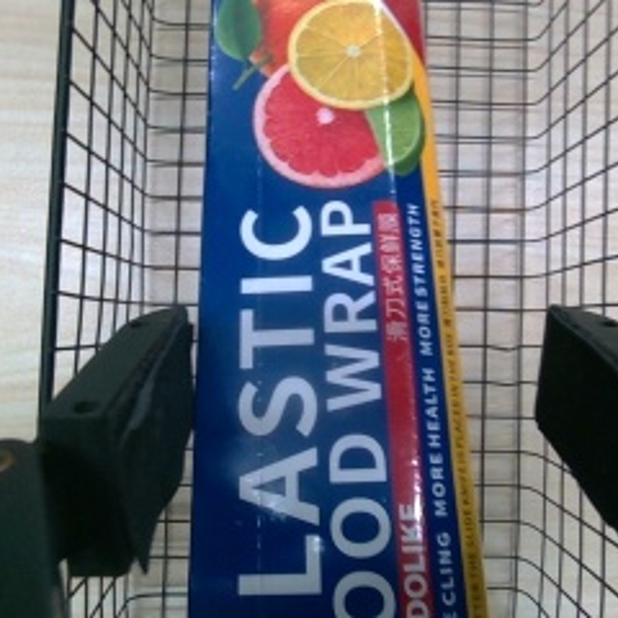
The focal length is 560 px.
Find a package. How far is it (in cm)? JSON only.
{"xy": [336, 518], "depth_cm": 9.2}
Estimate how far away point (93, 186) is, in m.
0.199
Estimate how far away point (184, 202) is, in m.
0.201
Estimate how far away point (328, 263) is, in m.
0.106
